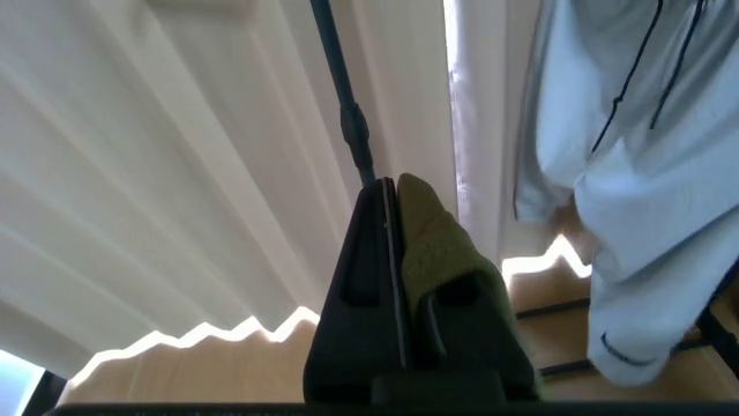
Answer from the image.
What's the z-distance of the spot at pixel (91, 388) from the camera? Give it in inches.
Roughly 50.5 inches.
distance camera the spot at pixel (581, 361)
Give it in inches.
Looks like 38.4 inches.
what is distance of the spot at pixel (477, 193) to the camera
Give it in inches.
That's 31.8 inches.
